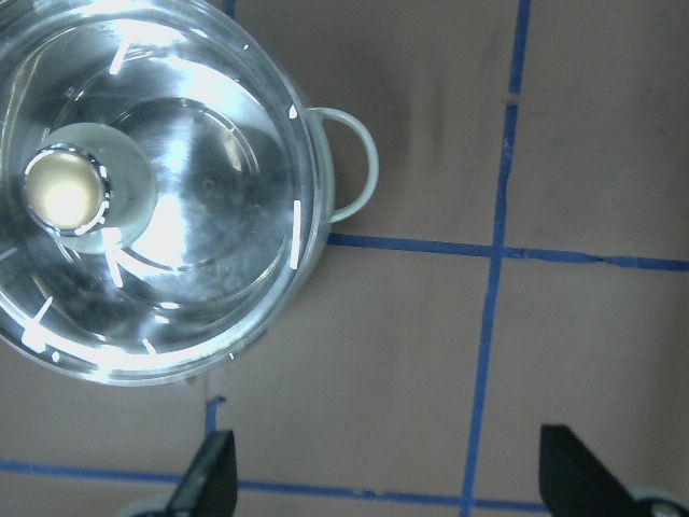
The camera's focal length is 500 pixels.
Q: Estimate the left/right move needed to align the gripper with the lid @ (156, 72). Use mm.
A: left 140 millimeters
Q: Homework: given the wrist camera view, must the robot's hand move up or down to point directly at the lid @ (156, 72)?
A: up
Q: Along the tool's pointing axis, how far past the tip is the lid @ (156, 72) (mm)?
A: approximately 194 millimeters
